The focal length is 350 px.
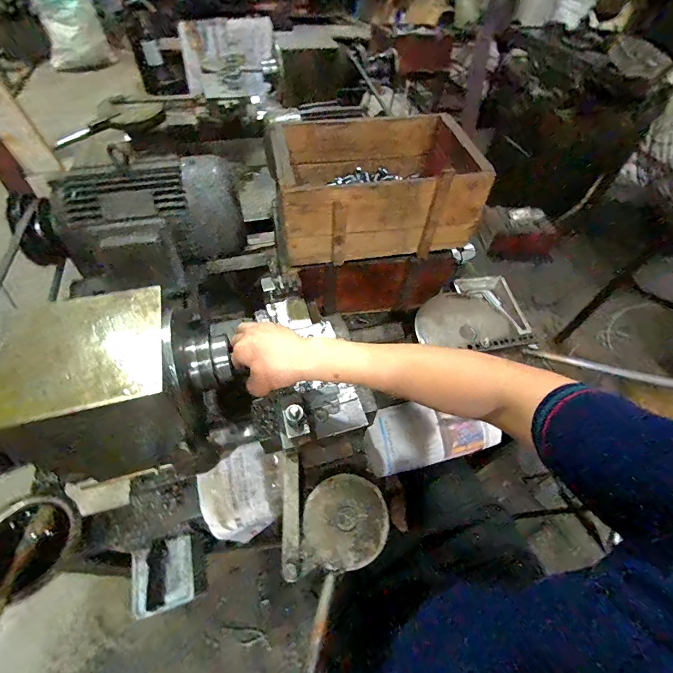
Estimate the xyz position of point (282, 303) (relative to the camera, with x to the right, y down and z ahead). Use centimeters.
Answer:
(-9.5, -5.9, 61.9)

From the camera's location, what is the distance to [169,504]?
1.848 ft

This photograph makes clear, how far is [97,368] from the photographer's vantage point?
0.376 meters

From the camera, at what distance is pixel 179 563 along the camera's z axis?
1.869 ft

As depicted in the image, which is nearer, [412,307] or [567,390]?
[567,390]

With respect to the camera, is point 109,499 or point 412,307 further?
point 412,307

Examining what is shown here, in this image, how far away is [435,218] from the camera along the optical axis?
625mm

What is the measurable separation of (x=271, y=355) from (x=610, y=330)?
5.599 ft

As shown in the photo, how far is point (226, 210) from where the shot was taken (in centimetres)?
66.8

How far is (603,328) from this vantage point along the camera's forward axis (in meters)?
1.554

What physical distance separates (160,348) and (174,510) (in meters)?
0.319

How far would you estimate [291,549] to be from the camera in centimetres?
39.4

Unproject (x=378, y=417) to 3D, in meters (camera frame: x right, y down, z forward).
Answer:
(0.076, 0.145, 0.629)

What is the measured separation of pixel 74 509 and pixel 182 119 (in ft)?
3.594

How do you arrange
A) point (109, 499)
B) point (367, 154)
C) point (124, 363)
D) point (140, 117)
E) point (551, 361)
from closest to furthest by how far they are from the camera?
1. point (124, 363)
2. point (109, 499)
3. point (551, 361)
4. point (367, 154)
5. point (140, 117)

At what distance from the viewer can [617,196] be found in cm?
147.2

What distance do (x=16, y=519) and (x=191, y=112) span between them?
1137mm

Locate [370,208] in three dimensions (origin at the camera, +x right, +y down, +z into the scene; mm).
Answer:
(58, -214, 589)

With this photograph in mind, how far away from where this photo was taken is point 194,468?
511 millimetres

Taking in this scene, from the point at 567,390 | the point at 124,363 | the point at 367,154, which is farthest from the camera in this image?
the point at 367,154

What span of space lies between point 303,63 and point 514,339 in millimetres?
1111

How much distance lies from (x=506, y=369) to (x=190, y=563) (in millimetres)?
570

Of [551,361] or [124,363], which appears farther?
[551,361]
